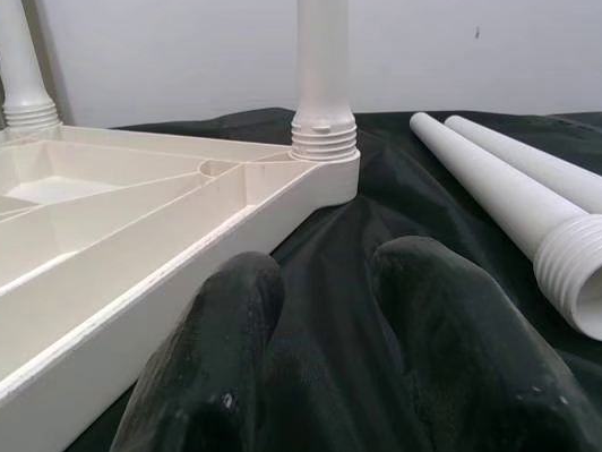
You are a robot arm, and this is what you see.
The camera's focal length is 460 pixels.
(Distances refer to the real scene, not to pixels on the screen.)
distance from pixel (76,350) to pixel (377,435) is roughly 92 millimeters
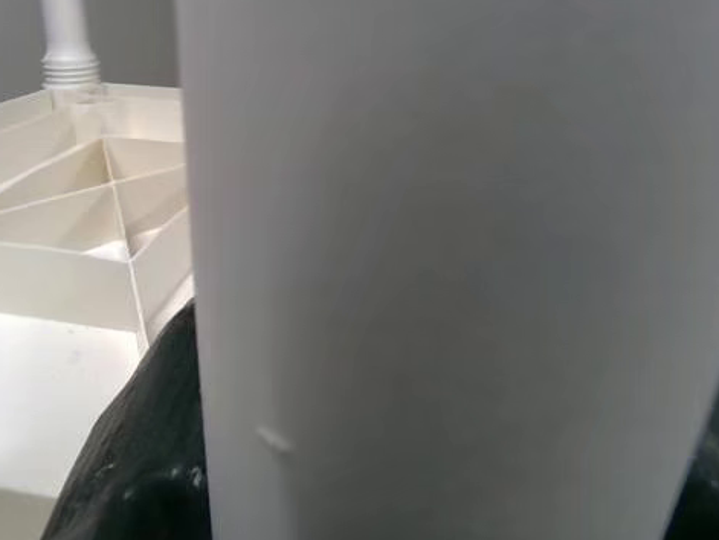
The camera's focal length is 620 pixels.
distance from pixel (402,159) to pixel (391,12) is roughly 11 millimeters
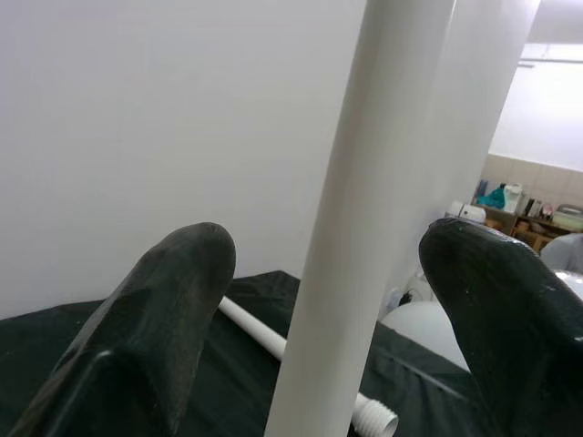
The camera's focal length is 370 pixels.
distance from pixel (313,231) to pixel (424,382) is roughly 548 millimeters
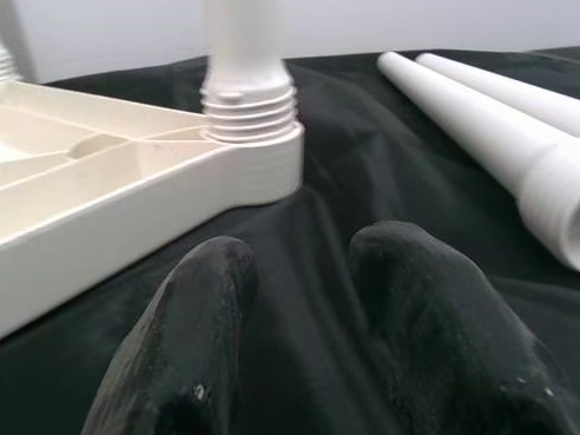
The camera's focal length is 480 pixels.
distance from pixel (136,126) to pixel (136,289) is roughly 127 millimeters
